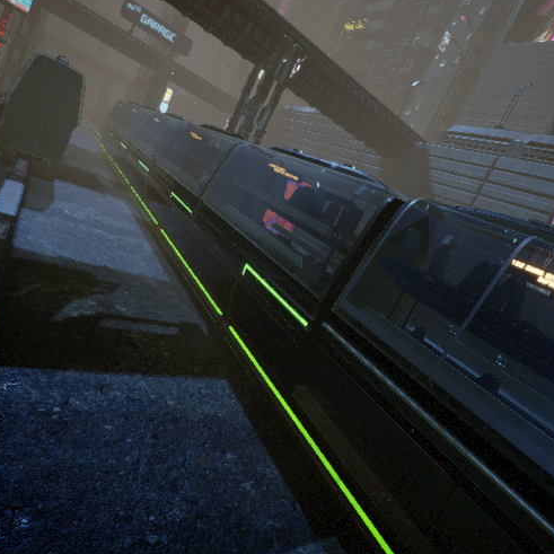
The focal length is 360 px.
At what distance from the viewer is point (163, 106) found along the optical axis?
45.4 metres

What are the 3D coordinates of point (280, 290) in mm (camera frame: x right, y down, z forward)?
(101, 291, 8763)

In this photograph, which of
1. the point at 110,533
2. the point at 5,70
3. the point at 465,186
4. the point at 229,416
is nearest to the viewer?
the point at 110,533

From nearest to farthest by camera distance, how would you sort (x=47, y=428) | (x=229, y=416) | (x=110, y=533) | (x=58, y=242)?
(x=110, y=533) < (x=47, y=428) < (x=229, y=416) < (x=58, y=242)

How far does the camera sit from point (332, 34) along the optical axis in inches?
2353

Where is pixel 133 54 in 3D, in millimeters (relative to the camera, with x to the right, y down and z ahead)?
(-16807, -26273, 41297)

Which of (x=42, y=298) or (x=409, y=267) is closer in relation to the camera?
(x=409, y=267)

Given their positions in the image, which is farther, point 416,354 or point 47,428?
point 47,428

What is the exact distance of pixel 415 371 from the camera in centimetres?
834

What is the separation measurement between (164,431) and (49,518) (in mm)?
2292

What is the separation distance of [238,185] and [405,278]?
8647mm

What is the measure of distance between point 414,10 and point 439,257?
187ft

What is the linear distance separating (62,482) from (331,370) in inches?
177

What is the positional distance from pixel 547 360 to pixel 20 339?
9242mm

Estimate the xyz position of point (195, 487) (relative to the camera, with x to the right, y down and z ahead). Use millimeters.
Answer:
(-1322, 3452, 6352)

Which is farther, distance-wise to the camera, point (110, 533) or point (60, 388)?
point (60, 388)

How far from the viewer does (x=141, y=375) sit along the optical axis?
8365 millimetres

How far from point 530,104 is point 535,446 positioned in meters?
39.1

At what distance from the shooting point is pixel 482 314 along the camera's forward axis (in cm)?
528

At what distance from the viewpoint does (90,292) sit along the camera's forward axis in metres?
10.7

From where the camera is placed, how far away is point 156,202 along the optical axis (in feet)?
60.8

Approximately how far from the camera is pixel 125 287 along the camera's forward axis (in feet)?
39.4

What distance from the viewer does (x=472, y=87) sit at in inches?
1576
